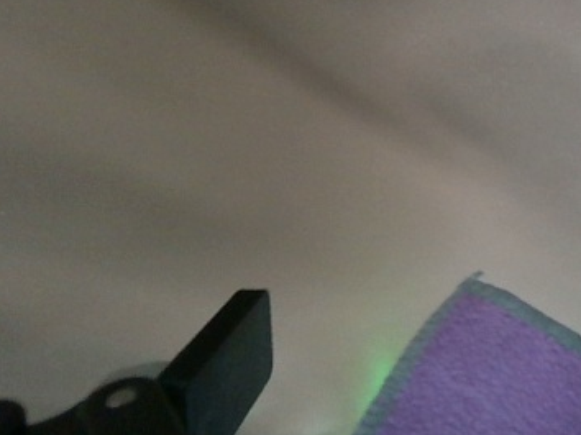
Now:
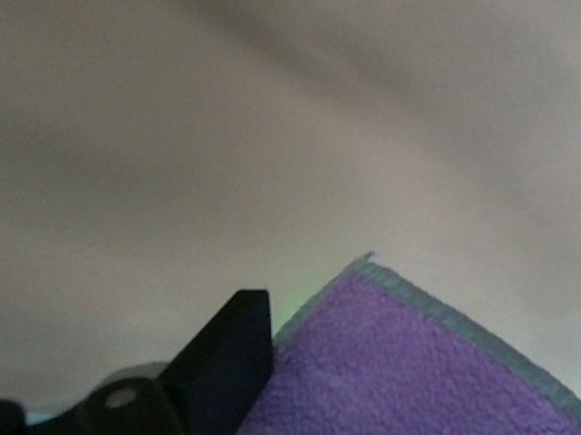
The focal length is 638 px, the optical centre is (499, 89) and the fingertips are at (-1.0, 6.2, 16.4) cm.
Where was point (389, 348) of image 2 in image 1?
[515, 362]
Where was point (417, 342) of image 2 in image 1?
[541, 358]
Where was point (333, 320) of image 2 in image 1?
[462, 337]
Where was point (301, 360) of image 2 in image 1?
[435, 372]
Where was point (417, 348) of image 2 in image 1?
[541, 363]
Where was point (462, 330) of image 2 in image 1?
[578, 348]
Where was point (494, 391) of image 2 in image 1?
out of view
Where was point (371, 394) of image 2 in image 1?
[502, 403]
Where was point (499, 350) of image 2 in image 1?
out of view
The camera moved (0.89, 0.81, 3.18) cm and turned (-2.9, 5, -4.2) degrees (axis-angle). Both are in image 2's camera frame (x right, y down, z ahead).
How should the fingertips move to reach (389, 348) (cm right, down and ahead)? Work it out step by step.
In image 1: (515, 362)
Lens distortion: small
Corrected for the turn = (515, 362) rotated by (2.9, -5, 4.2) degrees = (441, 324)
Shift in x = 441 - 389 = 52 px
Pixels from centre = 441 - 499 = -58 px
Depth = (focal length * move right - pixels from centre * move ahead) / shift = (638 * 0.89 - (-58) * 3.18) / 52 = (567.82 - (-184.44)) / 52 = 752.26 / 52 = 14.5 cm
Right of the camera = (x - centre x) * depth / focal length = (389 - 499) * 14.5 / 638 = -2.5 cm
Down from the camera = (y - centre y) * depth / focal length = (348 - 89) * 14.5 / 638 = 5.9 cm
Offset = (right, down, depth) - fingertips = (-2.5, 5.9, 14.5) - (-1.0, 6.2, 16.4) = (-1.5, -0.3, -1.9) cm
If I closed now, would that point be between the fingertips? yes
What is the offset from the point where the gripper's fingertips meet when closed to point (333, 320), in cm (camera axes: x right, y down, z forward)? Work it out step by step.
In image 1: (462, 337)
Lens distortion: small
Corrected for the turn = (462, 337) rotated by (2.9, -5, 4.2) degrees = (390, 297)
Shift in x = 390 - 333 = 57 px
Pixels from centre = 390 - 499 = -109 px
Depth = (focal length * move right - pixels from centre * move ahead) / shift = (638 * 0.89 - (-109) * 3.18) / 57 = (567.82 - (-346.62)) / 57 = 914.44 / 57 = 16.0 cm
Right of the camera = (x - centre x) * depth / focal length = (333 - 499) * 16.0 / 638 = -4.2 cm
Down from the camera = (y - centre y) * depth / focal length = (320 - 89) * 16.0 / 638 = 5.8 cm
Offset = (right, down, depth) - fingertips = (-4.2, 5.8, 16.0) - (-1.0, 6.2, 16.4) = (-3.2, -0.4, -0.4) cm
If I closed now, would that point be between the fingertips? maybe
